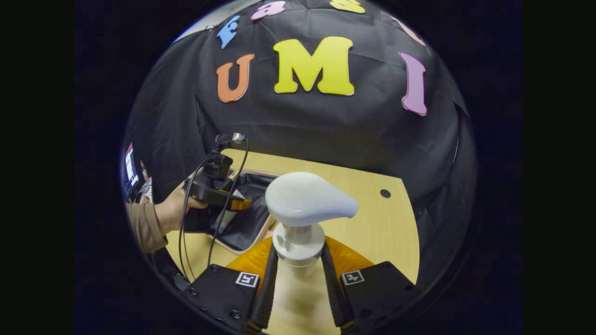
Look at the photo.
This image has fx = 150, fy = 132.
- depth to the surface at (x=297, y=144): 721 millimeters
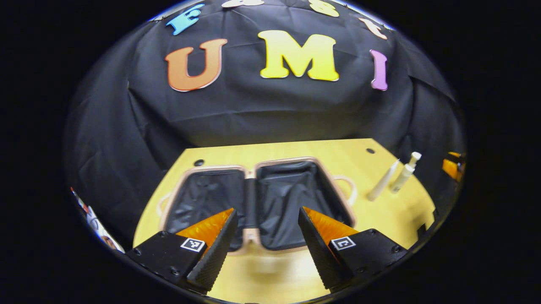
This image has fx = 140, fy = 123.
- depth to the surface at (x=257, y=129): 577 millimeters
